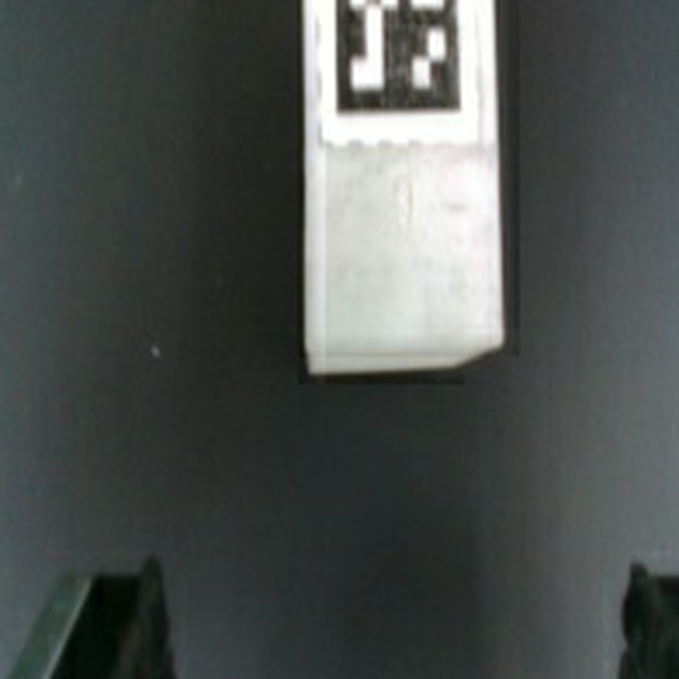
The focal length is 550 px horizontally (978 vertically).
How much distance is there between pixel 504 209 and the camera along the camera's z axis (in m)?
0.12

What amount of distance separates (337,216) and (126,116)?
0.181 feet

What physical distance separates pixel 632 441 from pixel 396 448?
0.05 m

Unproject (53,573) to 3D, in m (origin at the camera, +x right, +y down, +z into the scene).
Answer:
(-0.056, 0.026, 0.110)

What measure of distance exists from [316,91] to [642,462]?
82mm

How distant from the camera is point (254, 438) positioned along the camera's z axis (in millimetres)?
113

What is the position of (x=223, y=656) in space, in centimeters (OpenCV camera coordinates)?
(-2.3, 3.5, 11.0)

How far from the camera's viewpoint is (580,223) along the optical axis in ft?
0.39

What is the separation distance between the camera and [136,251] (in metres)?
0.11

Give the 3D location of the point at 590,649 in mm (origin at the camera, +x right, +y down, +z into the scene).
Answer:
(52, 36, 113)

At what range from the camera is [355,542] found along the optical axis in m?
0.11

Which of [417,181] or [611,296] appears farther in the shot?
[611,296]

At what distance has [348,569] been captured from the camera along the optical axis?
4.41 inches

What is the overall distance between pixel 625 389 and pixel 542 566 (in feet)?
0.09

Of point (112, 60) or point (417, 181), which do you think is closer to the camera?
point (417, 181)

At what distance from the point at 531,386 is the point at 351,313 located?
50 millimetres

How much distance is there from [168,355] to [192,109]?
0.03 metres

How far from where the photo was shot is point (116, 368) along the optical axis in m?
0.11

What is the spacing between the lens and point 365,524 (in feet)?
0.37

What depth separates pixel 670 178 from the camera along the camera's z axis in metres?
0.12

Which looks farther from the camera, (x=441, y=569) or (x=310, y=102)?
(x=441, y=569)
